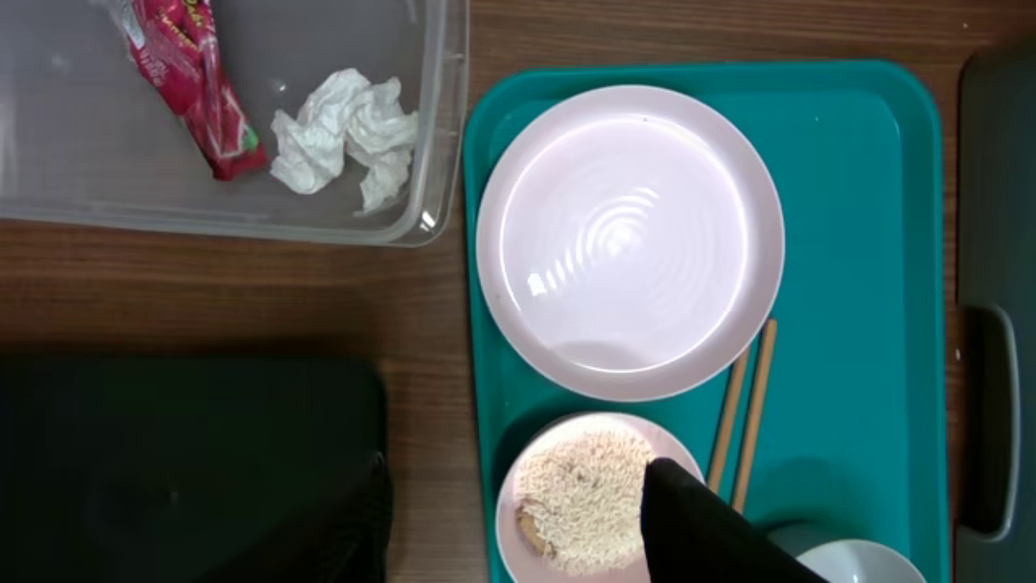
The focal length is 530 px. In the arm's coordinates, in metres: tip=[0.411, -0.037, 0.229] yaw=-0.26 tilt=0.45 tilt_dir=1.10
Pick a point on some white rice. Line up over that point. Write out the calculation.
White rice: pixel (580, 472)
Spot straight below the gripper: (480, 342)
Error right in the picture ≈ 0.061 m
Error up in the picture ≈ -0.079 m
Picture right, in the arm's axes = (cos(yaw), sin(yaw)) = (cos(-0.26), sin(-0.26)) = (0.966, -0.257)
Picture up, in the arm's axes = (-sin(yaw), cos(yaw)) = (0.257, 0.966)
Move = error right · picture right + error up · picture up = 0.061 · (0.966, -0.257) + (-0.079) · (0.257, 0.966) = (0.039, -0.092) m
Goal = tip + move = (0.411, -0.037) + (0.039, -0.092) = (0.450, -0.129) m
Distance to move = √(0.039² + (-0.092)²) = 0.100 m
Already lined up (within 0.02 m)? 0.100 ≥ 0.02, so no
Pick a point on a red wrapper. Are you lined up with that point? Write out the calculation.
Red wrapper: pixel (167, 26)
Spot straight below the gripper: (480, 342)
Error right in the picture ≈ -0.163 m
Error up in the picture ≈ 0.164 m
Picture right, in the arm's axes = (cos(yaw), sin(yaw)) = (cos(-0.26), sin(-0.26)) = (0.966, -0.257)
Picture up, in the arm's axes = (-sin(yaw), cos(yaw)) = (0.257, 0.966)
Move = error right · picture right + error up · picture up = -0.163 · (0.966, -0.257) + 0.164 · (0.257, 0.966) = (-0.115, 0.200) m
Goal = tip + move = (0.411, -0.037) + (-0.115, 0.200) = (0.296, 0.163) m
Distance to move = √((-0.115)² + 0.200²) = 0.231 m
Lined up (within 0.02 m)? 0.231 ≥ 0.02, so no
